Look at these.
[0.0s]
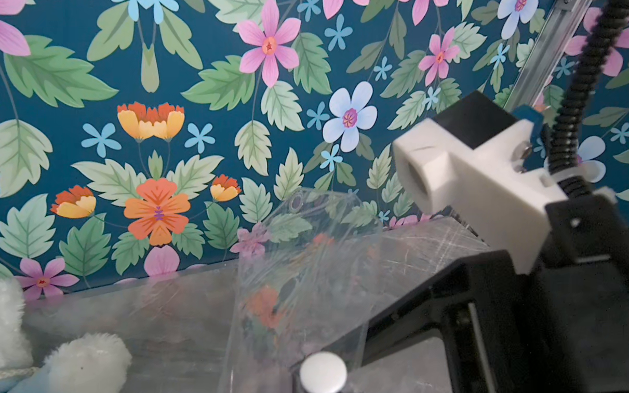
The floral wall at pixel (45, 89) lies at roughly 305 millimetres from the camera.
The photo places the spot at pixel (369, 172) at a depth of 559 millimetres.
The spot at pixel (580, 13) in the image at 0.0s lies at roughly 571 millimetres from the camera.
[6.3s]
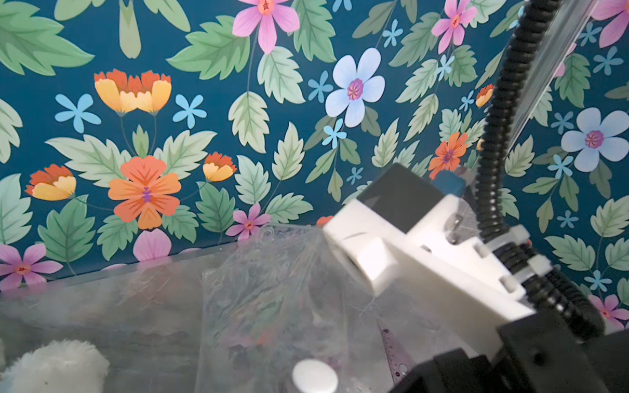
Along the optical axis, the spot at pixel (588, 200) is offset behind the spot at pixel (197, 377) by 276 millimetres.
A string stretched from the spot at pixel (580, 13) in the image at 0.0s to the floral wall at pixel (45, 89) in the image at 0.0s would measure 710 millimetres.
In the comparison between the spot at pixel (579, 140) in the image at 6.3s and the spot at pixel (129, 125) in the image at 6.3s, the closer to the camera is the spot at pixel (129, 125) in the image at 6.3s.
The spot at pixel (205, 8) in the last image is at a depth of 321 millimetres.
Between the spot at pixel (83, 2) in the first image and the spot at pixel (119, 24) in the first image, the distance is 27 millimetres.
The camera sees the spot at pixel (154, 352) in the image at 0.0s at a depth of 337 millimetres.
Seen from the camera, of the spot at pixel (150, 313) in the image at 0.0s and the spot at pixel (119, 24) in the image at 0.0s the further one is the spot at pixel (150, 313) in the image at 0.0s.
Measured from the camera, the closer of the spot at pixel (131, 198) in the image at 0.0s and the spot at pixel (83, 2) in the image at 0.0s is the spot at pixel (83, 2) in the image at 0.0s.
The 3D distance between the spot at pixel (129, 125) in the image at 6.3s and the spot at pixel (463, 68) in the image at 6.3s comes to 447 millimetres.
